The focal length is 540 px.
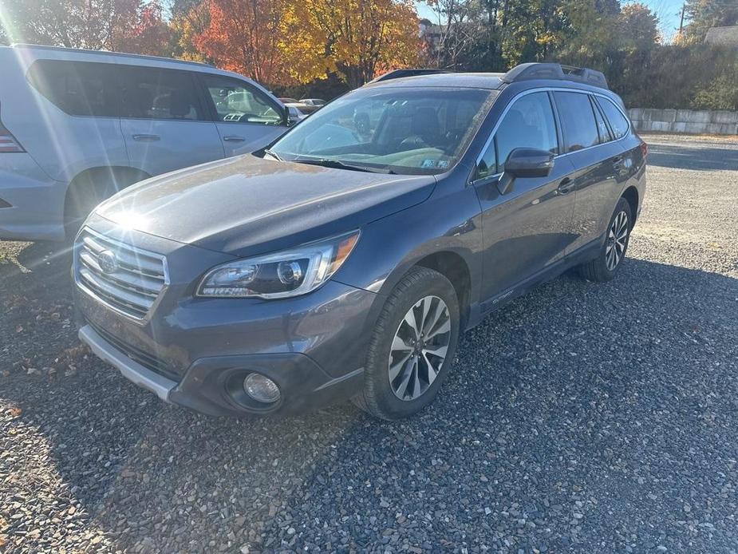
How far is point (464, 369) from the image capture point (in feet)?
11.3

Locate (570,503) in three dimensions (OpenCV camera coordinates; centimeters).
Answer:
(89, 100, 240)

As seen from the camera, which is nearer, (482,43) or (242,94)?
(242,94)

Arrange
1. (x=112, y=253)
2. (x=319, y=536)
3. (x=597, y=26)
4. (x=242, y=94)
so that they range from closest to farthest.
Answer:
1. (x=319, y=536)
2. (x=112, y=253)
3. (x=242, y=94)
4. (x=597, y=26)

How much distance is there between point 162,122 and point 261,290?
13.1 ft

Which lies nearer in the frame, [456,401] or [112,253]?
[112,253]

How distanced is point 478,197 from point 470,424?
4.11 ft

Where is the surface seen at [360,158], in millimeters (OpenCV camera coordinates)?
(-55, -747, 3408)

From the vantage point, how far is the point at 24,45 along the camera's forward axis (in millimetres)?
4723

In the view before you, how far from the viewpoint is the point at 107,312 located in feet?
8.57

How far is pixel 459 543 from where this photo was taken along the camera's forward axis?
2184mm

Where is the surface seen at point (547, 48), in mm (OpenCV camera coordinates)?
(9499, -12150, 28734)

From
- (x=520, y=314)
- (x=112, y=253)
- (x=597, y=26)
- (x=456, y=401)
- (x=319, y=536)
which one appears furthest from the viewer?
(x=597, y=26)

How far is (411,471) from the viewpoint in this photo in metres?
2.57

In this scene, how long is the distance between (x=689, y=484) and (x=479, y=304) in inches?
53.9

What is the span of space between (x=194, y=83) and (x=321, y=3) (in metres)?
11.1

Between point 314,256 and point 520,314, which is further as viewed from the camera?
point 520,314

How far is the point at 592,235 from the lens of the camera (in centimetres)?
453

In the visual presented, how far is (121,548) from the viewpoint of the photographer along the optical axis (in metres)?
2.13

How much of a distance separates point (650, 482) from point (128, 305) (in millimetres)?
2572

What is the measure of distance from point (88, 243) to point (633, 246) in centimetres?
572

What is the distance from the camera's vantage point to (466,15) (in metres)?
23.2

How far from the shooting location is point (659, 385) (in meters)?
3.35
